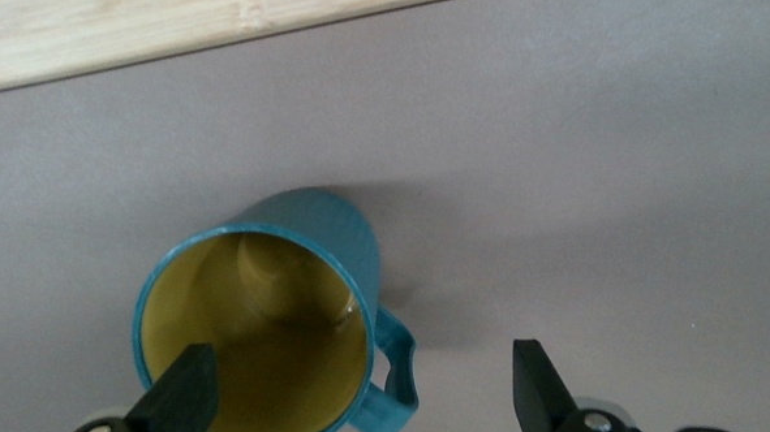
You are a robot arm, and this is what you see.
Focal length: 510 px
Operator: If you cropped rows off the top of the photo one at a time, which of the cup or the handle would disappear first?
Robot: the cup
Operator: If this photo were turned upside down, which would then appear lower in it: the cup or the handle?
Robot: the cup
